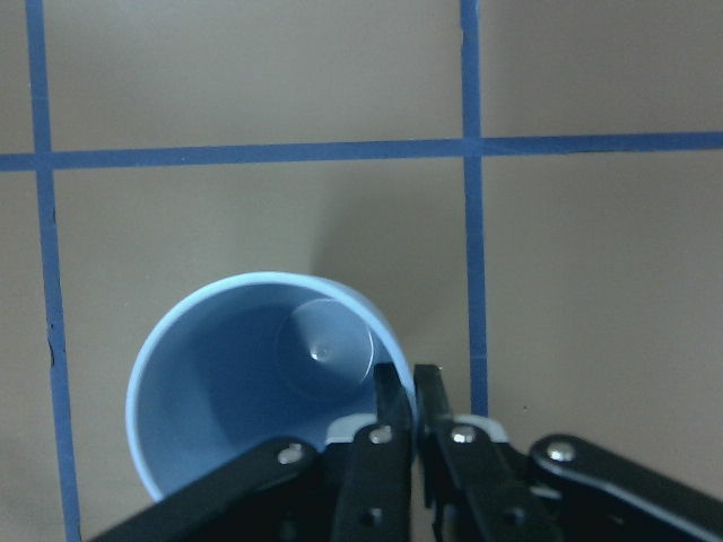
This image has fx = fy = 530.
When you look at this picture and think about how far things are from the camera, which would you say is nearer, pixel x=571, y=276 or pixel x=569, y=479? pixel x=569, y=479
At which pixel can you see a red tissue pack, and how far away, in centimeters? red tissue pack not found
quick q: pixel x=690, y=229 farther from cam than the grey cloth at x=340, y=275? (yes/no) no grey cloth in view
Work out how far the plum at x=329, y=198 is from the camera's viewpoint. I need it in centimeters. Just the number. no plum visible
